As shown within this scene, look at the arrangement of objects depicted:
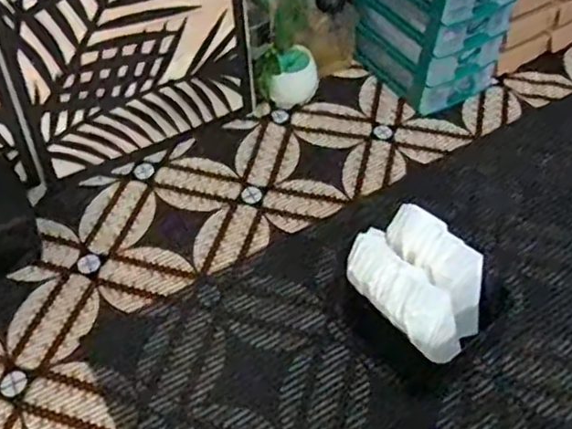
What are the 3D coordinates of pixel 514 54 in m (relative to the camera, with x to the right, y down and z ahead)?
(0.331, -0.235, 0.961)

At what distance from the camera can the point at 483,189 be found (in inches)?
33.28

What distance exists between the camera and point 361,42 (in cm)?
97.2

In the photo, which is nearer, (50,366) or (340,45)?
(50,366)

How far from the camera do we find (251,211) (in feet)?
2.69

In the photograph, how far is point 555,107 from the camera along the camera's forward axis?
0.94m

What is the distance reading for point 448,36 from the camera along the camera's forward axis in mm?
836

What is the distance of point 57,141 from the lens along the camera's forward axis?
31.29 inches

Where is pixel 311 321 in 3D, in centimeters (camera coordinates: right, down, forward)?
(2.5, 11.0, 71.5)

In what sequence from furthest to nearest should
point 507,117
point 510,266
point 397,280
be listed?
1. point 507,117
2. point 510,266
3. point 397,280

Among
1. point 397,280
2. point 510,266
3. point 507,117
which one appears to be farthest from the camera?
point 507,117

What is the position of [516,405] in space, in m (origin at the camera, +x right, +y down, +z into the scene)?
(0.216, 0.177, 0.664)

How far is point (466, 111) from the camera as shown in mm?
933

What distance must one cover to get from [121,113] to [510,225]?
49.2 cm

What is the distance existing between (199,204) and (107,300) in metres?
0.17

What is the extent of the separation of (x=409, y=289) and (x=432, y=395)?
11.5 cm

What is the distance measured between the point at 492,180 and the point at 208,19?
1.353 feet

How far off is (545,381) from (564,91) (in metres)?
0.48

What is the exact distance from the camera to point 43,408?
25.63 inches

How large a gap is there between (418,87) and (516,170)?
0.564 ft

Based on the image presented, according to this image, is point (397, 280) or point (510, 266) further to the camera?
point (510, 266)

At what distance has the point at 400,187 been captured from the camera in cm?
83.3
